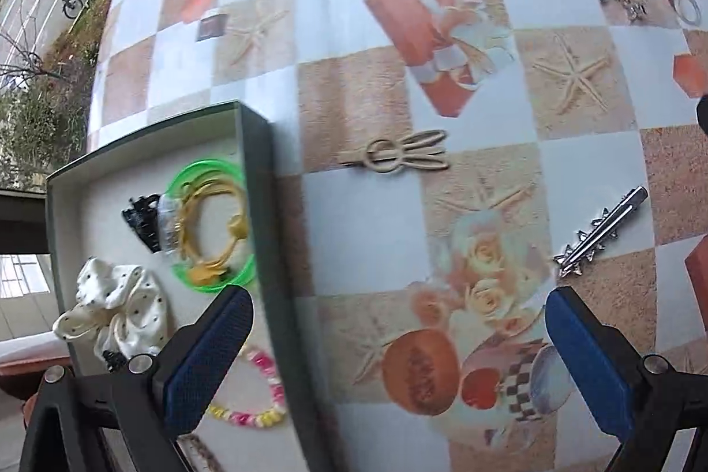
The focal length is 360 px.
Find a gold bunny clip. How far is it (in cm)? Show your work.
Position in the image: (400, 152)
Endpoints: (337, 158), (445, 149)
Apparent size = sqrt((445 - 337)^2 + (158 - 149)^2) = 108 px
Physical size ≈ 5.6 cm
Distance from the camera = focal length * physical size / apparent size = 360 * 5.6 / 108 = 18.7 cm
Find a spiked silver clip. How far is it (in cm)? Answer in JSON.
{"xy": [599, 230], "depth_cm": 16.2}
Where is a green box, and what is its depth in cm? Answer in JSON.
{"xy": [257, 161], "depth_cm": 17.2}
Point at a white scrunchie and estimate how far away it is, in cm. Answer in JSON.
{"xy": [118, 305], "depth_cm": 16.8}
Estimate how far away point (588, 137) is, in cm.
17.3
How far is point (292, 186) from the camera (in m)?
0.19
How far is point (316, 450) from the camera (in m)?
0.15
